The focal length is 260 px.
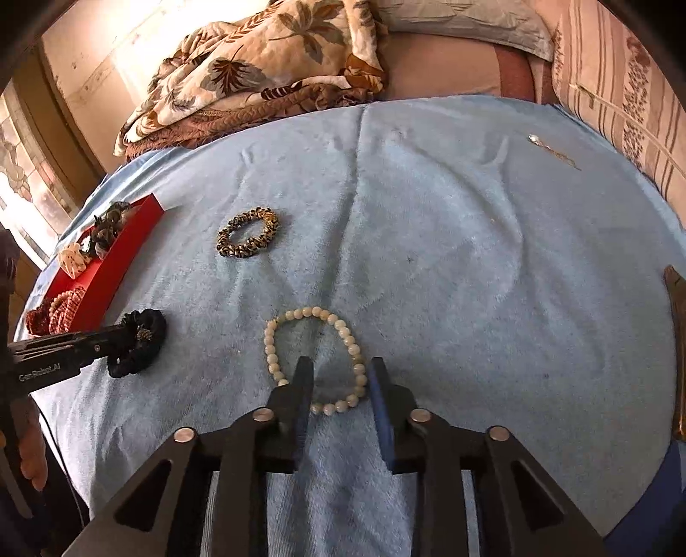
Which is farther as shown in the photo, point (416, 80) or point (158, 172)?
point (158, 172)

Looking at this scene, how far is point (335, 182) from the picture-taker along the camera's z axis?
238 millimetres

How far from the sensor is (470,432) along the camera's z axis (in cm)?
6.7

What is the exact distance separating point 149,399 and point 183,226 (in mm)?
205

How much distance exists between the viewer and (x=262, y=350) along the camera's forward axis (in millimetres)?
147

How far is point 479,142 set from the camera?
239mm

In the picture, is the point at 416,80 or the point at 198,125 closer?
the point at 416,80

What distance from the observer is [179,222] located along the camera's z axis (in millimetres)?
270

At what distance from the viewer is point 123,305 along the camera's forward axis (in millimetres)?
206

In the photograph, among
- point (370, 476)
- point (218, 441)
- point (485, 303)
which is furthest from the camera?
point (485, 303)

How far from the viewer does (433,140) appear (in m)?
0.254

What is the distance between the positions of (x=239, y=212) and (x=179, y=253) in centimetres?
7.6

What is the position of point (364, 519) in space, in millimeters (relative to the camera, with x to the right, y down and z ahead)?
(11, 99, 84)

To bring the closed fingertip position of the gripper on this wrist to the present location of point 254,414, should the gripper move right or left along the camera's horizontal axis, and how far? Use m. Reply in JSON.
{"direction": "left", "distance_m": 0.028}

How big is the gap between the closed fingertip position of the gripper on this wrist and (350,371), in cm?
0.6

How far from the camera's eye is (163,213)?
0.994 ft

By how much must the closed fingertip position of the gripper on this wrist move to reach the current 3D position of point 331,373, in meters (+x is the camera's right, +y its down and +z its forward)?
(-0.005, 0.003, 0.002)

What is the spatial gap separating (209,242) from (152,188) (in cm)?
32.8

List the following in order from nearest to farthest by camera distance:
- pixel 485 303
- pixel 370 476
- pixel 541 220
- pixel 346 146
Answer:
1. pixel 370 476
2. pixel 485 303
3. pixel 541 220
4. pixel 346 146

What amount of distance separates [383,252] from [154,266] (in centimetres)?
23.3

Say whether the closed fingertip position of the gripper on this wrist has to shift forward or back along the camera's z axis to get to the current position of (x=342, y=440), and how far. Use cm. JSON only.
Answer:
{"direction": "back", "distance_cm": 2.0}

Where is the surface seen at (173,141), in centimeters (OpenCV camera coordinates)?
(-42.1, -39.5, 48.7)

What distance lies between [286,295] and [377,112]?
0.354m

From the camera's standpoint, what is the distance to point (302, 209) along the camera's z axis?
22.3cm

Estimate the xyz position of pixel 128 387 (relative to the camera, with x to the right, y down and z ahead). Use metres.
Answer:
(-0.162, 0.071, 0.146)

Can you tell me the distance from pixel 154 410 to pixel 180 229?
21.0 cm

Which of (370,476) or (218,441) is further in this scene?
(370,476)
